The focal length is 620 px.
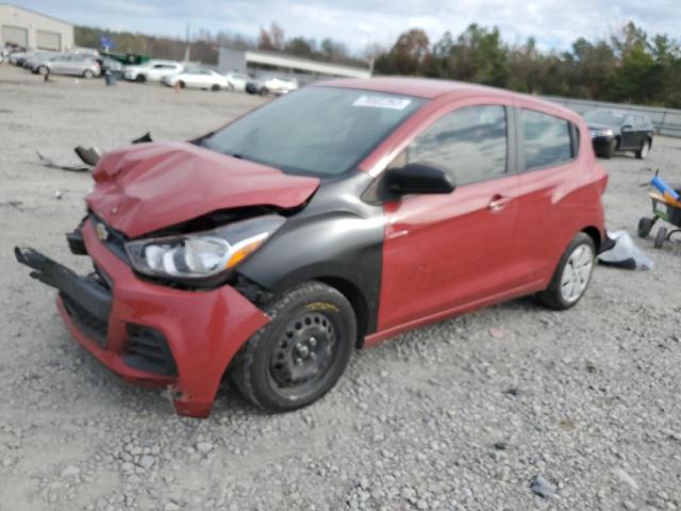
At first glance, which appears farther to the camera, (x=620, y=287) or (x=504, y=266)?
(x=620, y=287)

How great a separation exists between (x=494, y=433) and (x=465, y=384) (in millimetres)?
525

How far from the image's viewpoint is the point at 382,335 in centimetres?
356

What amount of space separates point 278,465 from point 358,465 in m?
0.38

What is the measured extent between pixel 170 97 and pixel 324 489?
98.4ft

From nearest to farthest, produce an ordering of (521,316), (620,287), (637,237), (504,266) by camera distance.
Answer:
(504,266) < (521,316) < (620,287) < (637,237)

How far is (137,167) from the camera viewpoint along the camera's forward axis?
339 cm

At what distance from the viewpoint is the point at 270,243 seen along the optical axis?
2.95 metres

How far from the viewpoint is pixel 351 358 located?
3.96 metres

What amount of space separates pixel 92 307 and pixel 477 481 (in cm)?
203

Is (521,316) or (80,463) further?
(521,316)

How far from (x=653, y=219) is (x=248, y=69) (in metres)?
76.1

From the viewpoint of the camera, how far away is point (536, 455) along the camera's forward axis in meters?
3.14

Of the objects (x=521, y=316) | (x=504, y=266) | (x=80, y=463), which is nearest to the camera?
(x=80, y=463)

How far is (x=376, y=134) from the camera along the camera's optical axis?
11.7 ft

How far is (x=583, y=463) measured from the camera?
10.2 ft

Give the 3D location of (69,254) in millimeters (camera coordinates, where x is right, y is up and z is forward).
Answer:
(-2305, 5, 5258)

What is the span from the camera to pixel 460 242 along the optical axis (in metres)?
3.79

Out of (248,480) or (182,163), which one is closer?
(248,480)

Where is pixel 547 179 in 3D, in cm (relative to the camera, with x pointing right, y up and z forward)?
(149, 55, 446)

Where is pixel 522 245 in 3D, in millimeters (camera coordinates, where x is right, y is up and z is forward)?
(1277, 71, 4324)

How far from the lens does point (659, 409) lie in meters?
3.74

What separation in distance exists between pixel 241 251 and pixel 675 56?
58.0 m
